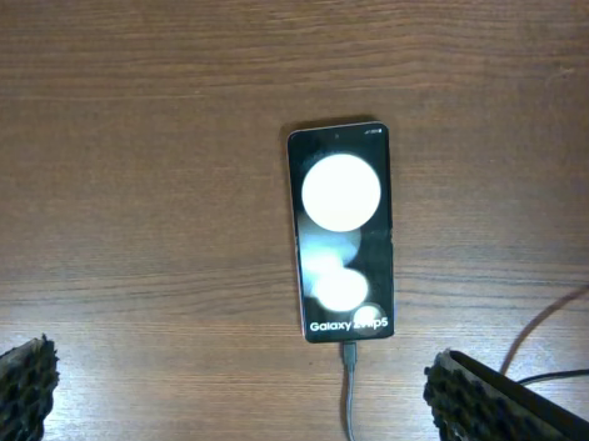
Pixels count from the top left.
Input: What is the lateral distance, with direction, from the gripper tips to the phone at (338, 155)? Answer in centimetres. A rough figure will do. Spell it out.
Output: Right by six centimetres
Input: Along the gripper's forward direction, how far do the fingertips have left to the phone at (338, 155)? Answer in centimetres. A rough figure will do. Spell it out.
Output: Twenty-one centimetres
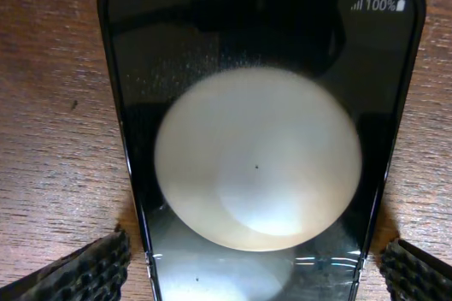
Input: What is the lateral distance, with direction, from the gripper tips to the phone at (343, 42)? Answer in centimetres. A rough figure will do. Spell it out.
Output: Right by two centimetres
